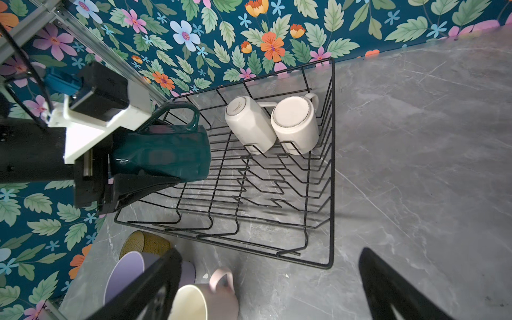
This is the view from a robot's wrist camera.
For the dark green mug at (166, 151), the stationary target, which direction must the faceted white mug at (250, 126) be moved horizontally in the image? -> Left.
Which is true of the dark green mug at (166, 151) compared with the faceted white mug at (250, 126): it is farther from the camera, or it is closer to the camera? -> Closer.
